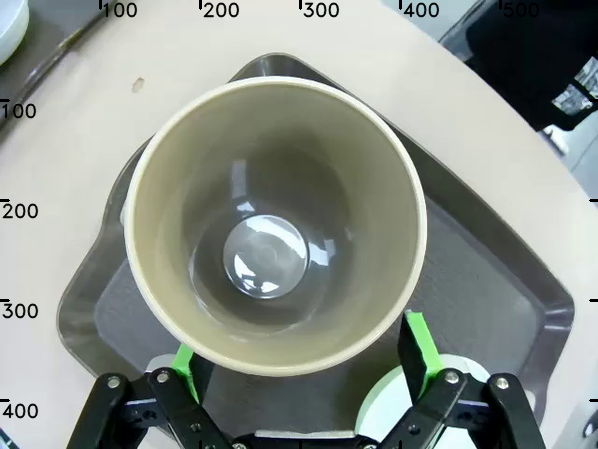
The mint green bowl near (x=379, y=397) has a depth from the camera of 19 cm.
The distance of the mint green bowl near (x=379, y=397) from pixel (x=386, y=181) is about 15 cm.
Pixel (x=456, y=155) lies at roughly 29 cm from the camera.
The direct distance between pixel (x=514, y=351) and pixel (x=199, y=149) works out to 32 cm.
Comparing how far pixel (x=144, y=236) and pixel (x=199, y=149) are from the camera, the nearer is pixel (x=144, y=236).
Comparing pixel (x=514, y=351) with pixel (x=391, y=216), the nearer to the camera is pixel (x=391, y=216).
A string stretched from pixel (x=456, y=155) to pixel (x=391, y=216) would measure 22 cm.
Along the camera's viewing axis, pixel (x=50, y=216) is 23 cm out.
